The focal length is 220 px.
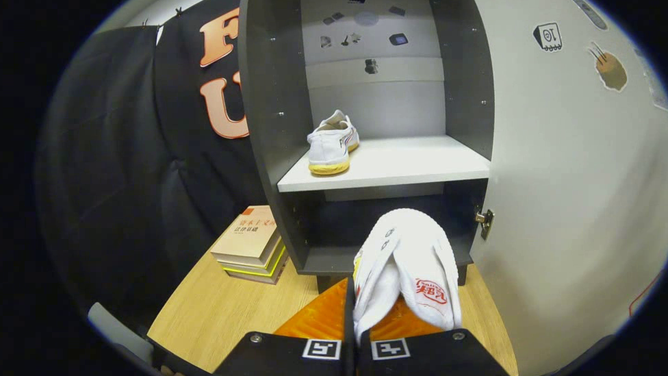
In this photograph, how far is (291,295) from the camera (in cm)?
45.6

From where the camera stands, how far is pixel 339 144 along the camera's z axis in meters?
0.302

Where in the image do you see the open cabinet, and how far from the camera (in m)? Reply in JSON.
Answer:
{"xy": [271, 123], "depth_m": 0.310}

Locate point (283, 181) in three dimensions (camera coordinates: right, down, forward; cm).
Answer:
(-7.4, -1.0, 32.5)

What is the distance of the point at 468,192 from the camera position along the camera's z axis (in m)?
0.366

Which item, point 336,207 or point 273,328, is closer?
point 273,328

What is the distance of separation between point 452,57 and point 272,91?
1.211ft

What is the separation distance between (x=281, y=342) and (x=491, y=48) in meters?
0.389

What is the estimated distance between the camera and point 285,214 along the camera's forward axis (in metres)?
0.348

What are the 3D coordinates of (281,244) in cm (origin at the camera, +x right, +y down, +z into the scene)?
(-13.7, 16.4, 55.2)

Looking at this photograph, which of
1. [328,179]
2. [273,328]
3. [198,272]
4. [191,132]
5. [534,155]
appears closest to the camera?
[534,155]

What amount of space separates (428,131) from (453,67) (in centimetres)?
19.8

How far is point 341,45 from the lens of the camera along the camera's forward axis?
1.443 ft

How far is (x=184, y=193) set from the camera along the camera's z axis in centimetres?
83.3

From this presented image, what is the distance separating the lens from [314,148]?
0.305 meters

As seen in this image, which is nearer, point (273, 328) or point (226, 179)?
point (273, 328)

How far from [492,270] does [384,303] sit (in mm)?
269

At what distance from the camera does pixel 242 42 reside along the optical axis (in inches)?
8.28

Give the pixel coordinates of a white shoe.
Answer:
(410,268)

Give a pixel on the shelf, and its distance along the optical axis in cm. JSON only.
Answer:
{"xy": [408, 168], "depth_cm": 30.2}
